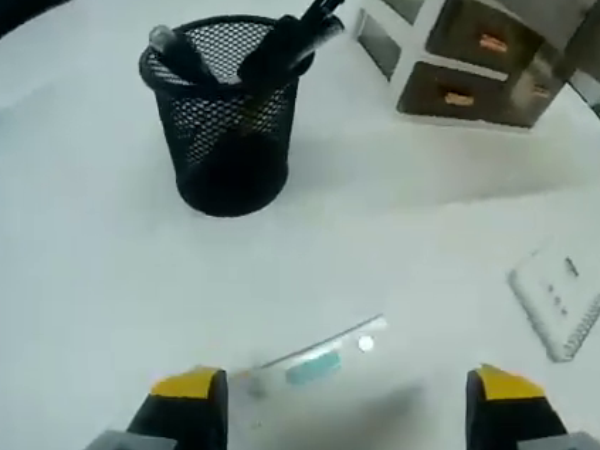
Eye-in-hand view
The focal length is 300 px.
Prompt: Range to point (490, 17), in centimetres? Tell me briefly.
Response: Point (490, 17) sits 15.8 cm from the camera.

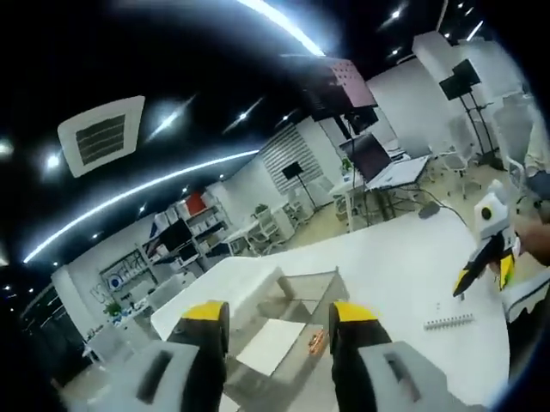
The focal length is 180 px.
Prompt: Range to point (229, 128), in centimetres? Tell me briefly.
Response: Point (229, 128) sits 332.5 cm from the camera.

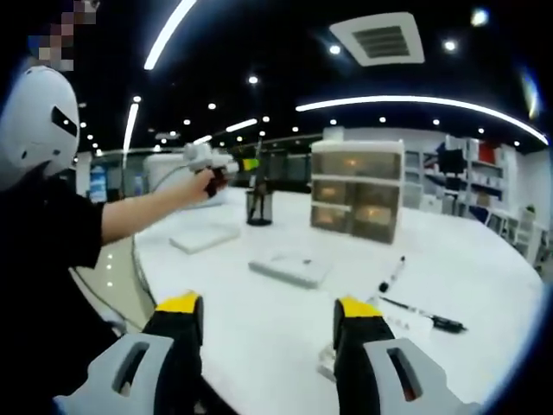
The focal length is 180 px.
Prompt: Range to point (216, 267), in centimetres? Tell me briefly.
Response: Point (216, 267) sits 28.3 cm from the camera.

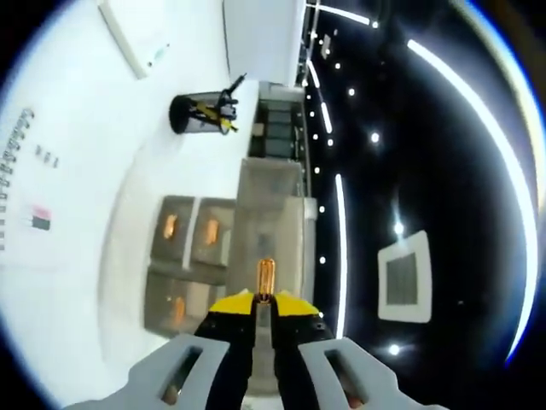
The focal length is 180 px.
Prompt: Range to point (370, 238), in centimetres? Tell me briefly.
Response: Point (370, 238) sits 283.1 cm from the camera.

